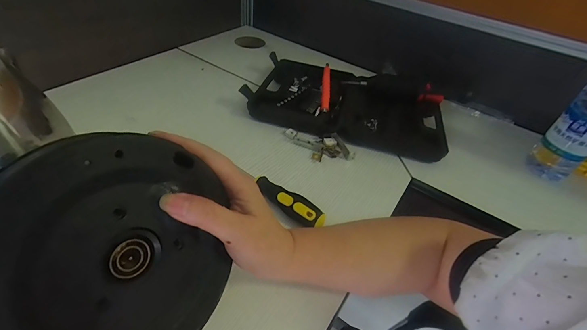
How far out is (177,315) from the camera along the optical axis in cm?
19.9

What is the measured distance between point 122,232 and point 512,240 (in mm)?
305

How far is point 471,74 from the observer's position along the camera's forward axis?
612mm

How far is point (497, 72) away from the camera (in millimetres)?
578

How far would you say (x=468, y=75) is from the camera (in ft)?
2.04

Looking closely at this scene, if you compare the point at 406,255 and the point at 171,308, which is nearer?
the point at 171,308

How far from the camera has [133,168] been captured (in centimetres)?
17.6

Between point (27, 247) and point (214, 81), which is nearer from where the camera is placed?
point (27, 247)

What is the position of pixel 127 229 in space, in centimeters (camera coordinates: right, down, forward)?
(-10.2, 4.0, 18.0)

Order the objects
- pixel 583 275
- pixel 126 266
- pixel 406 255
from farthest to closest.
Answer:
pixel 406 255
pixel 583 275
pixel 126 266

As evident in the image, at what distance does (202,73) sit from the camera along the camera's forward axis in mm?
626

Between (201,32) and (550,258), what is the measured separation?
86.9 cm

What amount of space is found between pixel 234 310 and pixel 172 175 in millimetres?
163

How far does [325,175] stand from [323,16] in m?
0.49

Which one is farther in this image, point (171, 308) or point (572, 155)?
point (572, 155)

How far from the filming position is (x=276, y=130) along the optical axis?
500 millimetres

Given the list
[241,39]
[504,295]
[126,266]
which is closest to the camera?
[126,266]

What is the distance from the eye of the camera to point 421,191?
1.477 ft

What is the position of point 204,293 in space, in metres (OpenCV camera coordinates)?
(-0.065, 0.095, 0.215)

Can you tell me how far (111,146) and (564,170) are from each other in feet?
1.98

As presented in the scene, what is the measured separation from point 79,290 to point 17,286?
0.03 meters

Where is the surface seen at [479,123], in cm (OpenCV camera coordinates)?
(37.4, -8.3, 58.8)

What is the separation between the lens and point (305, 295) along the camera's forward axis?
301 millimetres
